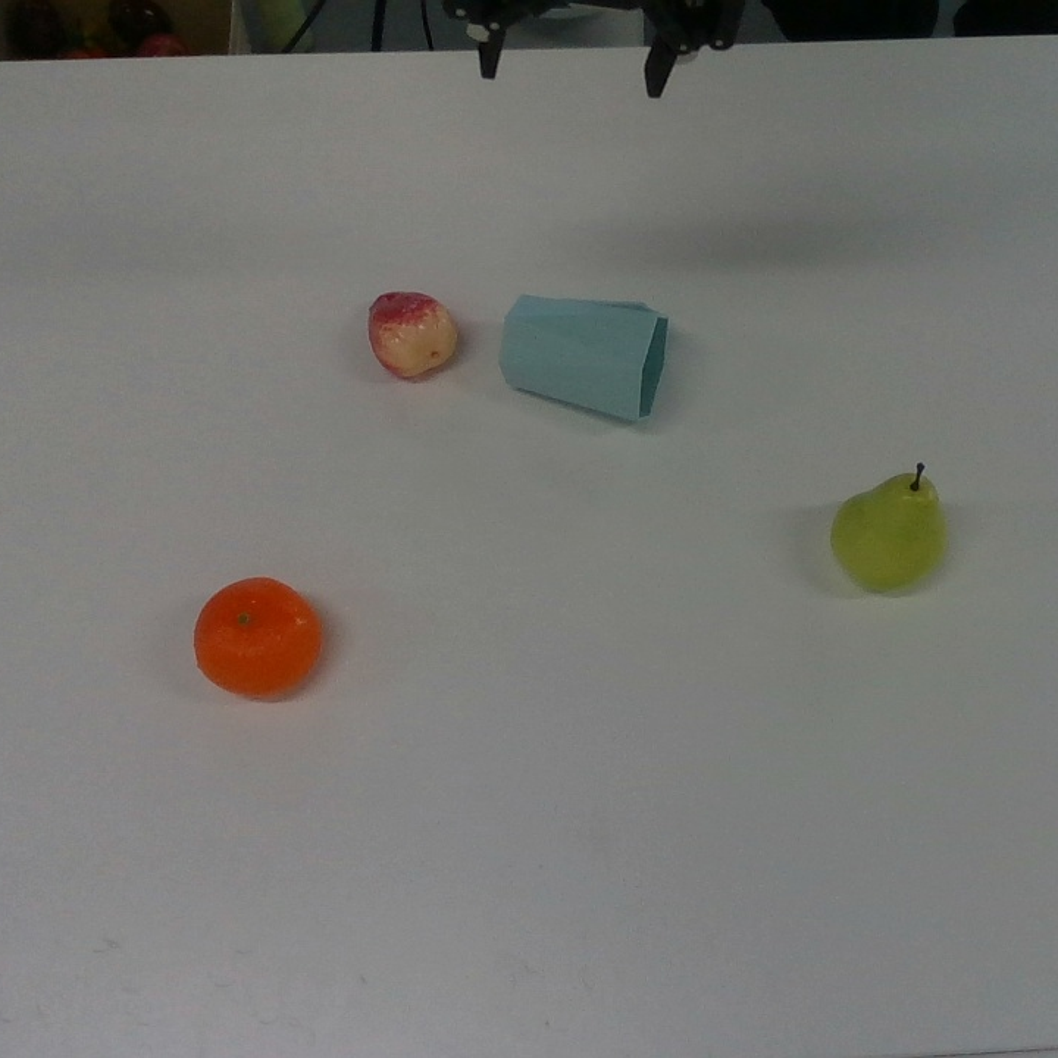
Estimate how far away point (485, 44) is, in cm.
68.3
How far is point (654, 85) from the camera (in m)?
0.720
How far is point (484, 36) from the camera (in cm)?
67.7
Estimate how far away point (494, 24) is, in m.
0.661
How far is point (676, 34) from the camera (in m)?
0.681
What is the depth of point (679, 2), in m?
0.688
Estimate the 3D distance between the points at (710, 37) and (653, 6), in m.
0.044
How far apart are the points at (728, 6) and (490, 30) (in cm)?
12.2
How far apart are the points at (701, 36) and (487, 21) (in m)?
0.114
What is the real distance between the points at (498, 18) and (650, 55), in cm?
9.9
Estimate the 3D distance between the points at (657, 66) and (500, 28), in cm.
9.1
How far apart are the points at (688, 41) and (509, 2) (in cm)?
9.8
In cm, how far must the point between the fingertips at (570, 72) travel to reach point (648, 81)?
4.3
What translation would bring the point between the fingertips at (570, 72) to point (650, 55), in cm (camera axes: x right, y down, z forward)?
4.4, -1.1, 0.3
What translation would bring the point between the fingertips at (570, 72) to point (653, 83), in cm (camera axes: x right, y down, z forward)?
4.5, 0.6, -0.2
